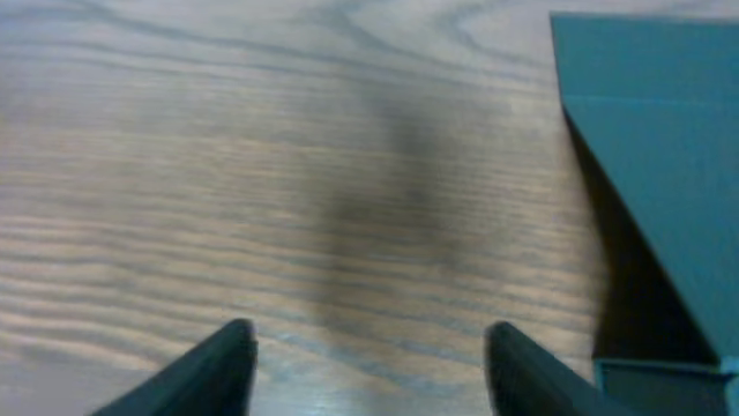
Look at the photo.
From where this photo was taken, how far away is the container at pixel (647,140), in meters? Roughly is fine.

about 0.22 meters

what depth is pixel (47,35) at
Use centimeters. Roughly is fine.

about 27 centimeters

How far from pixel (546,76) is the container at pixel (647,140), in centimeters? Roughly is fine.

about 8 centimeters

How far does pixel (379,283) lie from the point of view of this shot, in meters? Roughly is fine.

about 0.21 meters

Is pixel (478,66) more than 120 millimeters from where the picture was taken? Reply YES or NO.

YES

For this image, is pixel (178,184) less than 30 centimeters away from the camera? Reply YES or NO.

YES

